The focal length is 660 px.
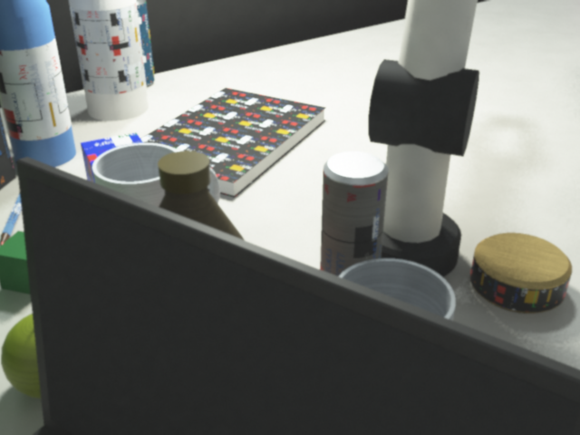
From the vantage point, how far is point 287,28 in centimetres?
132.2

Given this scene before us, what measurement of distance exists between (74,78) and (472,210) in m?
0.716

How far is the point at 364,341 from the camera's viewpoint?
0.929 ft

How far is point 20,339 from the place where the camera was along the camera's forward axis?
1.555 feet

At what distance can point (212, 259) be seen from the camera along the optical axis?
0.319 m

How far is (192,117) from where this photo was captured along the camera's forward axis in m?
0.904

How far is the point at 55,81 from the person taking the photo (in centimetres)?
78.3

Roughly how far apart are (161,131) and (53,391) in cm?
47.8

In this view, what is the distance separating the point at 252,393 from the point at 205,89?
0.779m

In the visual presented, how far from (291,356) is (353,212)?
0.238 m

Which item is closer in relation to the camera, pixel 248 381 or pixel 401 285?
pixel 248 381

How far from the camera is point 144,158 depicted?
65.1cm

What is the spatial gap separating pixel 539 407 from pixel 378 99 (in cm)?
35.0

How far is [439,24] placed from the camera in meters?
0.538

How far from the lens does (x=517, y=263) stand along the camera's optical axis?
0.591 meters

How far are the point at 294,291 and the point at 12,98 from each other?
599mm

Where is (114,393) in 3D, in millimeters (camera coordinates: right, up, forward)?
(-107, -108, 404)

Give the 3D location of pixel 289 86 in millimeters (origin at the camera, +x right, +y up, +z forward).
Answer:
(-1, 209, 1057)

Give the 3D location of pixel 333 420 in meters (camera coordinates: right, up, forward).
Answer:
(0.020, -0.095, 0.309)
